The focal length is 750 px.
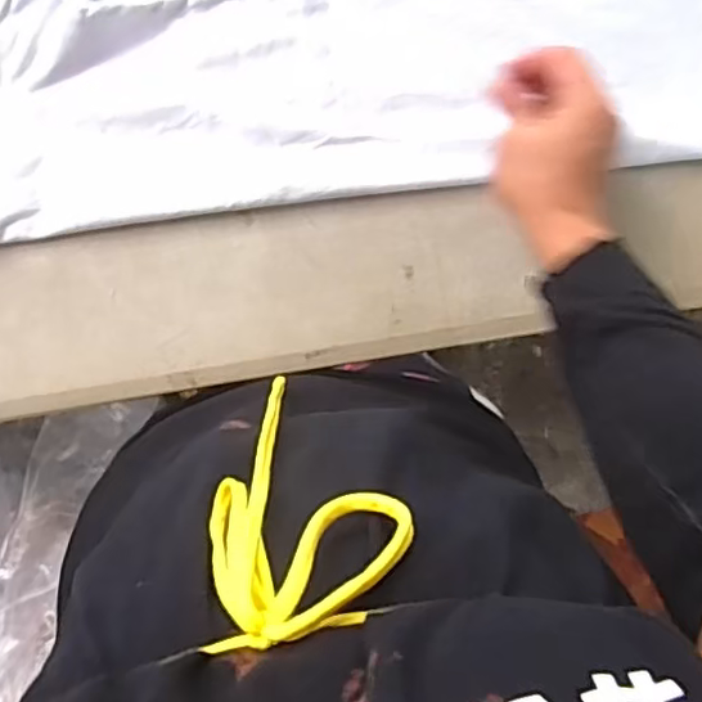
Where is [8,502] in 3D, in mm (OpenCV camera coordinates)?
(-630, 273, 1329)

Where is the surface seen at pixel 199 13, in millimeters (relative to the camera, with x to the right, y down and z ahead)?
(-110, -242, 520)

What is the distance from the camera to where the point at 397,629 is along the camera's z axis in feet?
0.772

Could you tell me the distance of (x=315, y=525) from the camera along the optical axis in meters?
0.288

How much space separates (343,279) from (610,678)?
1.268 ft

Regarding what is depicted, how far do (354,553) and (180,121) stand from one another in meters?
0.363

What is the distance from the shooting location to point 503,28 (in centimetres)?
53.6

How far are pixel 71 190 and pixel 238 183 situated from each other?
4.78 inches

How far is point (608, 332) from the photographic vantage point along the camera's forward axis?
404 millimetres

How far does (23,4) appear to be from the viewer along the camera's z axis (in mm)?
508

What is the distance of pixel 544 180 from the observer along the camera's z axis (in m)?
0.457

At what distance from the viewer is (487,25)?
53.5 cm

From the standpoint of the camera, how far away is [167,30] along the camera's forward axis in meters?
0.518

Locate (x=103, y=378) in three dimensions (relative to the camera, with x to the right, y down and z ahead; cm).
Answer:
(-18.9, 2.0, 55.4)

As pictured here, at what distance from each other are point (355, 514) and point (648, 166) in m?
0.394

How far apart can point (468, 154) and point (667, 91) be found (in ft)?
0.504

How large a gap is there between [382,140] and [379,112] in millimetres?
21

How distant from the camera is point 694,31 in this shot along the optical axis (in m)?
0.548
